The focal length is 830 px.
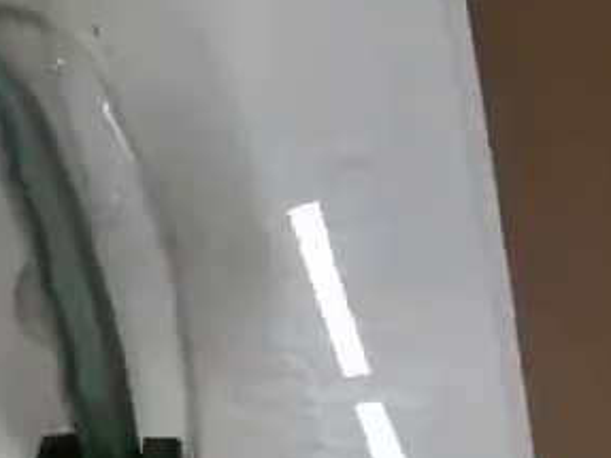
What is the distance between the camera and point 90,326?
0.538 feet

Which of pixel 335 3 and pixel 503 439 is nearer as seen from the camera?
pixel 335 3

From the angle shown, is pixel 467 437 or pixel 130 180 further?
pixel 467 437

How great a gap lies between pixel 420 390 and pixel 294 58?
0.08 metres

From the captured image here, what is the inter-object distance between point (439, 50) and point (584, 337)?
71 mm

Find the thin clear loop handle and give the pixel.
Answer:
(43, 233)

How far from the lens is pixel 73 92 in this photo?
0.507 feet

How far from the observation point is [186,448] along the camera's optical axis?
0.578ft

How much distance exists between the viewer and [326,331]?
17.6cm

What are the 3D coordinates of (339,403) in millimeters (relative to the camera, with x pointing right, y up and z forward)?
(7, -37, 181)

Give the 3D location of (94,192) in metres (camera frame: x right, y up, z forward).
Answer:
(-0.042, 0.007, 0.160)

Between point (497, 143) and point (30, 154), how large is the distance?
9.4 cm

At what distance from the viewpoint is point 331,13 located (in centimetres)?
16.1

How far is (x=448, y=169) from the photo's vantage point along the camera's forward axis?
17.4cm

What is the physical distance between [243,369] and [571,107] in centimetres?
8.6

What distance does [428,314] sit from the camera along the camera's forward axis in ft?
0.59

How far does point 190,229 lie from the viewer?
0.17 meters
